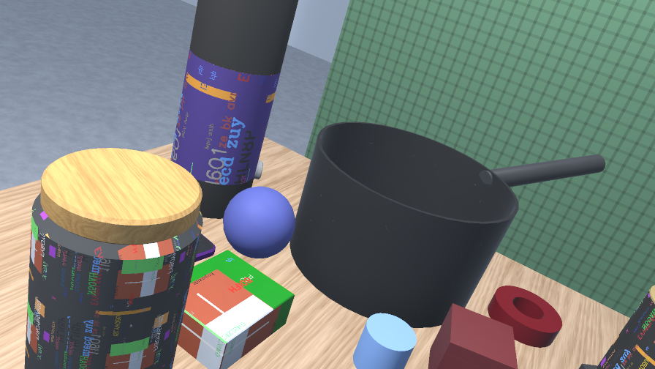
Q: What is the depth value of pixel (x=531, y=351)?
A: Somewhere near 48.6 centimetres.
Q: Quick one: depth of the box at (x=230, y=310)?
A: That's 37.2 centimetres.
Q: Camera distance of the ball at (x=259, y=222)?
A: Close to 45.3 centimetres.
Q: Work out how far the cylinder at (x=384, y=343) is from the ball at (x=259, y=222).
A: They're about 14.9 centimetres apart.
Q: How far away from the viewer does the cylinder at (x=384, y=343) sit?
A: 38.4 centimetres from the camera.
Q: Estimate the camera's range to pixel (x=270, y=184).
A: Depth: 63.4 centimetres.
